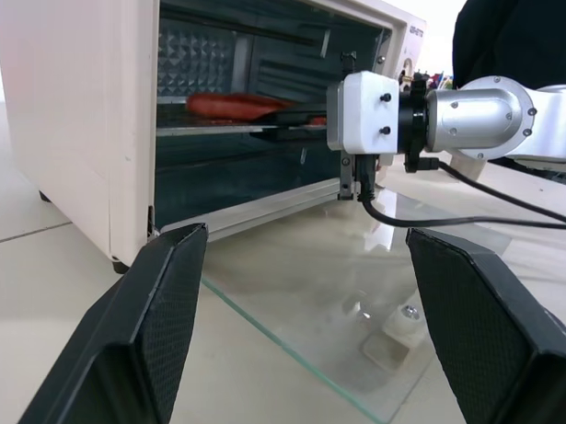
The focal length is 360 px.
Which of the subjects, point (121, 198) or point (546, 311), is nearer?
point (546, 311)

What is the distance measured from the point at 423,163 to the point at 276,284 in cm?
14.4

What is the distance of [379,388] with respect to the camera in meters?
0.183

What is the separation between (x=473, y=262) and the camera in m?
0.073

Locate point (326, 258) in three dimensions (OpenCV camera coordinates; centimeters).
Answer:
(3.4, 3.7, 28.9)

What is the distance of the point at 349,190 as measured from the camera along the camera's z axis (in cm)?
27.2

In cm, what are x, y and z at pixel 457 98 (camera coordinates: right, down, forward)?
(11.7, -7.6, 24.1)

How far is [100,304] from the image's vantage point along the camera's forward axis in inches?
2.45

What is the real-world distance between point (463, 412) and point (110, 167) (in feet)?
0.643

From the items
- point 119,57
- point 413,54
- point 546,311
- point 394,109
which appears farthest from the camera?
point 413,54

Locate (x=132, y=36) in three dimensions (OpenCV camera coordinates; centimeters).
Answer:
(-6.7, -7.9, 16.1)

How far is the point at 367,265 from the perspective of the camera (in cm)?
28.8

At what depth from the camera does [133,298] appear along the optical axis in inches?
2.46

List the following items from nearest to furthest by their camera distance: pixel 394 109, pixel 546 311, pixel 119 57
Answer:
pixel 546 311
pixel 119 57
pixel 394 109

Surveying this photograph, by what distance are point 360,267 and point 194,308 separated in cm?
21.2

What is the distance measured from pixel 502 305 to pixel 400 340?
6.65 inches

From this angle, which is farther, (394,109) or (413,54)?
(413,54)

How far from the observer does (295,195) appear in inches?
10.92

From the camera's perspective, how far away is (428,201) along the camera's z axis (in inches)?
16.94

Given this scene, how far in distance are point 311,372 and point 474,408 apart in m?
0.128

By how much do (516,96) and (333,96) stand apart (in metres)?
0.124

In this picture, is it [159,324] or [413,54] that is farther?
[413,54]

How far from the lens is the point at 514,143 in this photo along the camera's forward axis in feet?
0.803
